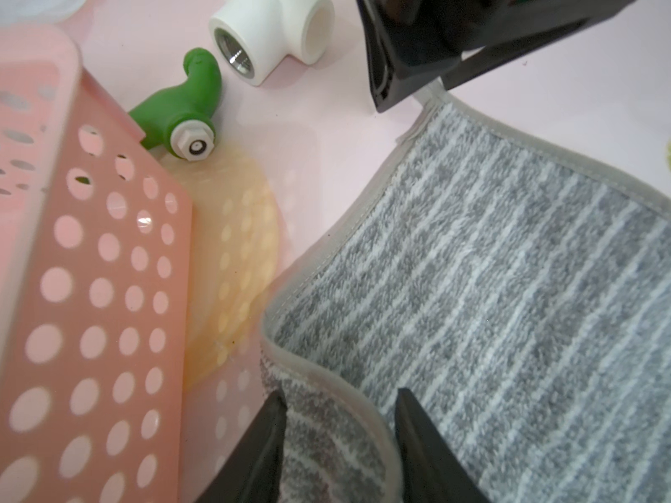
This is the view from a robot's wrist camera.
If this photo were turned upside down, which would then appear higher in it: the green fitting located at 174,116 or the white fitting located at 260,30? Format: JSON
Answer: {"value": "the green fitting"}
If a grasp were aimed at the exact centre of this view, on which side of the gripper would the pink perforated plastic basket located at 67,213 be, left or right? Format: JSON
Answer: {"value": "left"}
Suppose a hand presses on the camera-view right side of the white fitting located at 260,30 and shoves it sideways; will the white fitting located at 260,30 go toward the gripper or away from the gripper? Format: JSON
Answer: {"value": "away from the gripper"}
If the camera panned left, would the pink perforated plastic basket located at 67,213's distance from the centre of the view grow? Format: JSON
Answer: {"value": "no"}
